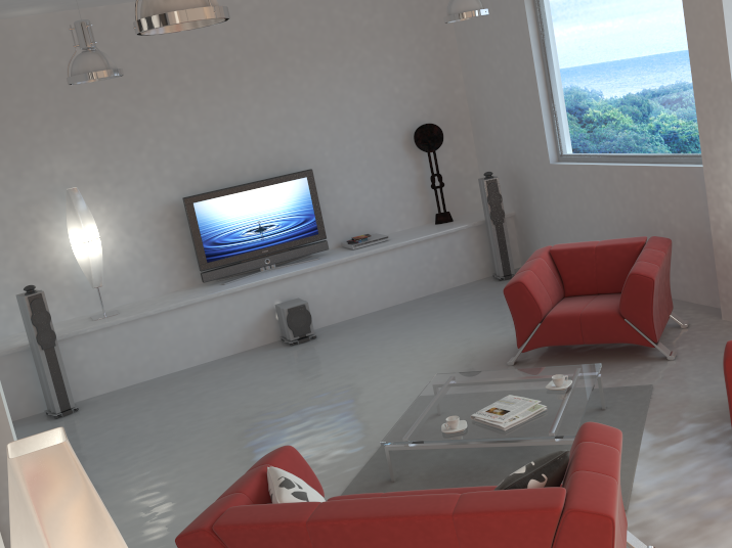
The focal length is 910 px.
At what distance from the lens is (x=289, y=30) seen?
372 inches

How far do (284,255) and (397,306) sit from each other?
130cm

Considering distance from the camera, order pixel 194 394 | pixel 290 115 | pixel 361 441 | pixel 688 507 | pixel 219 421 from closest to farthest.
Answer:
pixel 688 507 → pixel 361 441 → pixel 219 421 → pixel 194 394 → pixel 290 115

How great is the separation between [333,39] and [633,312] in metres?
4.80

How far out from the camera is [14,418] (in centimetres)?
834

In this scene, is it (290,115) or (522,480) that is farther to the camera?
(290,115)

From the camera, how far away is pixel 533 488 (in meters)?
3.49

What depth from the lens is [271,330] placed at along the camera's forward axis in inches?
360

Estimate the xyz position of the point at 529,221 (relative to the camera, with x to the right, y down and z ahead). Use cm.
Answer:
(178, -57, 977)

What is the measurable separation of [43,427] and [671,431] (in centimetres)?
526

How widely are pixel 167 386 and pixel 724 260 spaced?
16.2ft

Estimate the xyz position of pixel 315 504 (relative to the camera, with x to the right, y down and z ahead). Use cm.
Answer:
(-20, 94, 375)

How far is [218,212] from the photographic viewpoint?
916 centimetres

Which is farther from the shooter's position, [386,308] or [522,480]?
[386,308]

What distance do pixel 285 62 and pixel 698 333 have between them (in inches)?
199

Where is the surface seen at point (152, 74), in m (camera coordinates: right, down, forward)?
(-2.09, -1.96, 8.99)

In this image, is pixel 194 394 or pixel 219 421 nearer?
pixel 219 421

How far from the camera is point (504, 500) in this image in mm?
3430

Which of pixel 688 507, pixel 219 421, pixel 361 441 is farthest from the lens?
pixel 219 421

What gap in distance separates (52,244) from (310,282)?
2.48 meters

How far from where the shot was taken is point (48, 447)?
6.06 ft

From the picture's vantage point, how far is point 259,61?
9.38 meters

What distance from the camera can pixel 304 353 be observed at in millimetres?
8566
